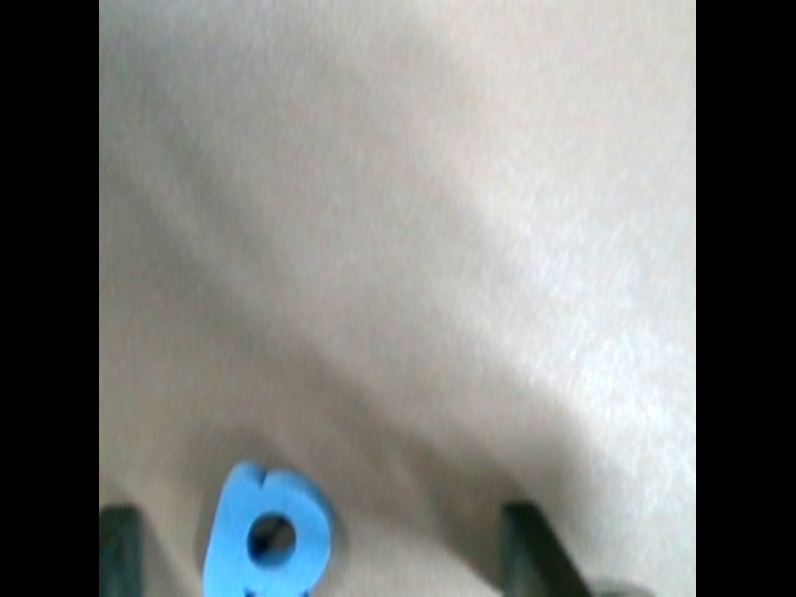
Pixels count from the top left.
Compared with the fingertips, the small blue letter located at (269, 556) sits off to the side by 1 centimetre to the left.
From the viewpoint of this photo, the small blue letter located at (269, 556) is 14 centimetres away.
